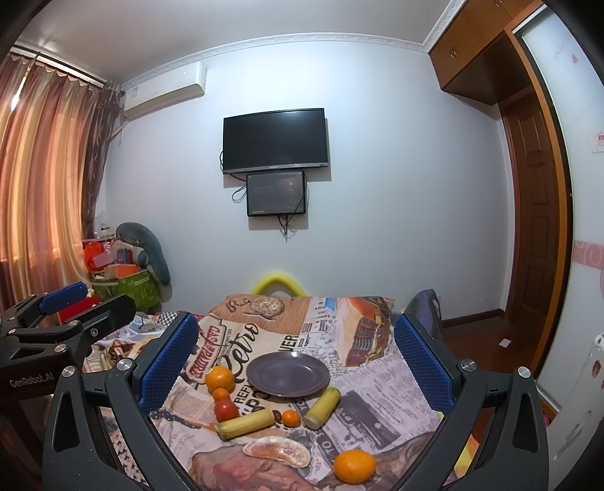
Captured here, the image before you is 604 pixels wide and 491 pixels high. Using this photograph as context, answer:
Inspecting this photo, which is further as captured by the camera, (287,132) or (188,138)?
(188,138)

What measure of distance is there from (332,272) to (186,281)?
111.3cm

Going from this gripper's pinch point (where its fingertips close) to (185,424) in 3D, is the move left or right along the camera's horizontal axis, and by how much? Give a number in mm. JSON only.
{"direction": "left", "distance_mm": 202}

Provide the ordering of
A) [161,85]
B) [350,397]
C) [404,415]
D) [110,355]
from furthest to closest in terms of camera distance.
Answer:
[161,85] → [110,355] → [350,397] → [404,415]

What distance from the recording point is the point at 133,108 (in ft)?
4.667

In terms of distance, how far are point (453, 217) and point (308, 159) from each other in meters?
1.164

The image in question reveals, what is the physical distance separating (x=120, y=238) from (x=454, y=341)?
2756mm

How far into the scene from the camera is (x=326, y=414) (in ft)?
1.144

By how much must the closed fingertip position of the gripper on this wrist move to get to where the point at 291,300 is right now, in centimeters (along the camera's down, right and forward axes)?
(16.3, -1.4, 78.5)

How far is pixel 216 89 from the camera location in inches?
57.57

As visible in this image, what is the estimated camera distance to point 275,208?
4.881 feet

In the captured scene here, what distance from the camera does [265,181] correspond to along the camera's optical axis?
1.469 m

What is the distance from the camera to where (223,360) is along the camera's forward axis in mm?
541

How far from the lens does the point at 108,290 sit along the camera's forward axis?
4.096ft

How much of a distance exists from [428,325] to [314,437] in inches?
52.80

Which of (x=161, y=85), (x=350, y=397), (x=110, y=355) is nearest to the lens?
(x=350, y=397)

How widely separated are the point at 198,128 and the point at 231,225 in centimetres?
82.6

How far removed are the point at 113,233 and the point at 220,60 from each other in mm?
1755

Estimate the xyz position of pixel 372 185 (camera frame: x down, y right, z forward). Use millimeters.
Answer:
(-441, 528, 1490)

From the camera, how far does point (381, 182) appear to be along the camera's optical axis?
1.483m

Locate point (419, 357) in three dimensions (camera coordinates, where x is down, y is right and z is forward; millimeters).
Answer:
(48, 56, 86)

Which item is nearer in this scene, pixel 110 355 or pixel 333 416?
pixel 333 416

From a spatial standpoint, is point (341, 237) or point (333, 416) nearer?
point (333, 416)

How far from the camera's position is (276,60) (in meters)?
1.393

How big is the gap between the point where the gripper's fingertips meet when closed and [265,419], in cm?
33.5

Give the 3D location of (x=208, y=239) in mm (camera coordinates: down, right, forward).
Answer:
(-76, -632, 1625)

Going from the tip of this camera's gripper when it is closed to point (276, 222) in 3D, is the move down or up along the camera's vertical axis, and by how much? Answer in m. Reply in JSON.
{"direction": "up", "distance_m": 0.225}
